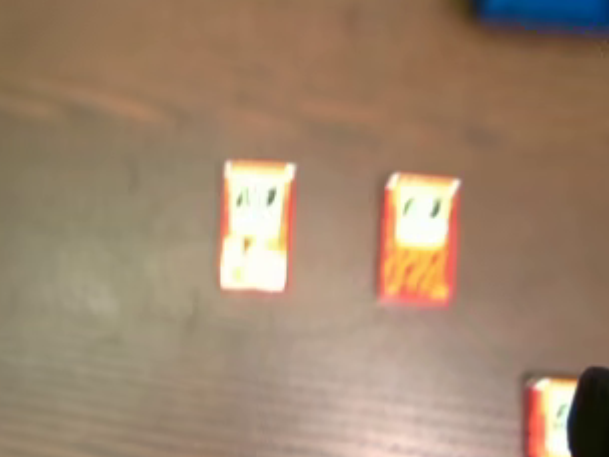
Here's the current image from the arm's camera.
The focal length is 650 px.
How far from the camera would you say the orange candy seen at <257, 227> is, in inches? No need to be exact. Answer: 14 in
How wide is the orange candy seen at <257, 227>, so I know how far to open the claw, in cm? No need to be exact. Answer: 4 cm
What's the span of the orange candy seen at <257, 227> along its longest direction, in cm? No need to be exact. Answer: 7 cm
